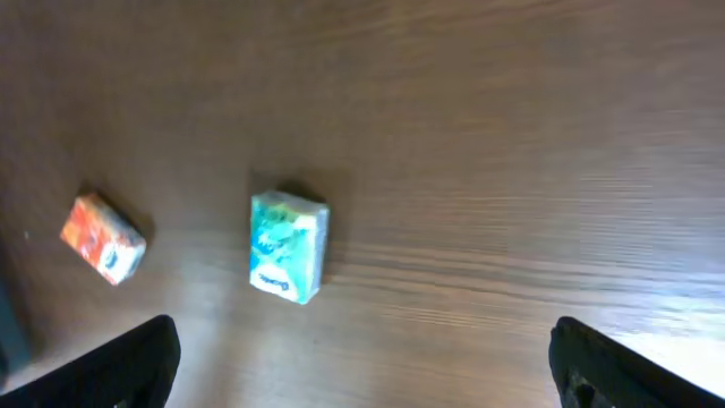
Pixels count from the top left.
**Question:** How far are the fingers' ends from the teal packet seen at (290,219)? In centimeters, please.
**Answer:** 16.5 centimeters.

